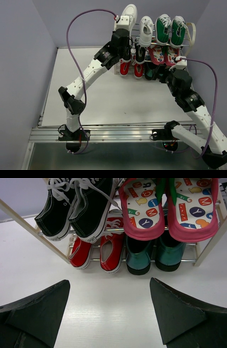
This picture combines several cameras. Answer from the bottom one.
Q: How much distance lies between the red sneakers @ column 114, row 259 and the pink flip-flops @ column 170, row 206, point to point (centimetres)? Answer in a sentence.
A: The distance of the red sneakers @ column 114, row 259 from the pink flip-flops @ column 170, row 206 is about 20.2 centimetres.
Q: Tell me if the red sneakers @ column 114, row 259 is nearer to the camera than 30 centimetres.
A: No.
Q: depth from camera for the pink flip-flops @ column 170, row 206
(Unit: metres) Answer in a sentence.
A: The z-distance from the camera to the pink flip-flops @ column 170, row 206 is 0.279 metres.
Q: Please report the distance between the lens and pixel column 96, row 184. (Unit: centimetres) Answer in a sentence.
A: Pixel column 96, row 184 appears at a camera distance of 31.6 centimetres.
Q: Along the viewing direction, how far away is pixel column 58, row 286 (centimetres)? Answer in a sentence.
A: The camera sees pixel column 58, row 286 at a depth of 12.2 centimetres.
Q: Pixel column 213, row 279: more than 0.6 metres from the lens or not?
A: No.
